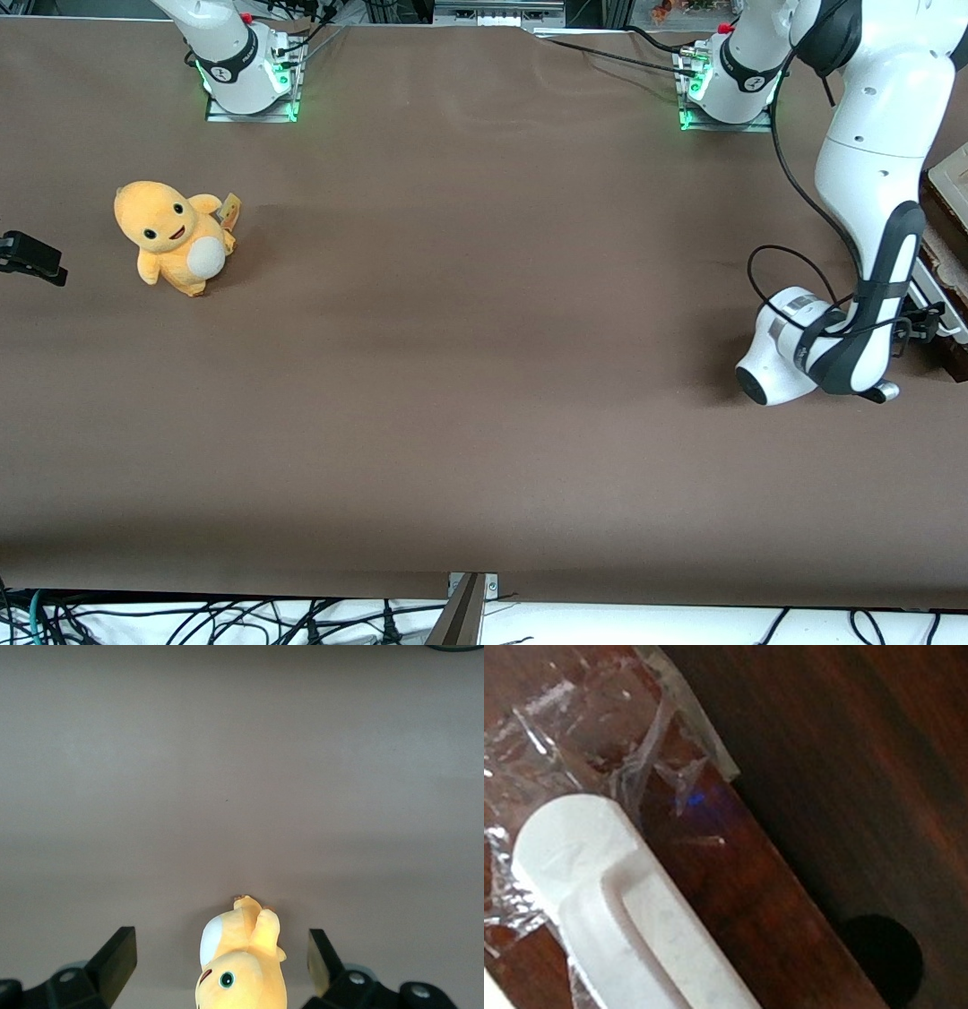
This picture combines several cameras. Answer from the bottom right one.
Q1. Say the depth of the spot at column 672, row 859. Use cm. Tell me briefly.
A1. From the lens, the spot at column 672, row 859 is about 18.0 cm away.

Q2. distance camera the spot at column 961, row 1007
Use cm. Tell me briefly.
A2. The spot at column 961, row 1007 sits 25.4 cm from the camera.

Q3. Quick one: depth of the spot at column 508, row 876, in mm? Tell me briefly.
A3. In this image, the depth of the spot at column 508, row 876 is roughly 174 mm.

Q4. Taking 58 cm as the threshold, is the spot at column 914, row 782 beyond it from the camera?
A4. no

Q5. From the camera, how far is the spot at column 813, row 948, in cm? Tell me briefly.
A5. From the lens, the spot at column 813, row 948 is about 18.1 cm away.

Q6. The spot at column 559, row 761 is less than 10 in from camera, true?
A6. yes

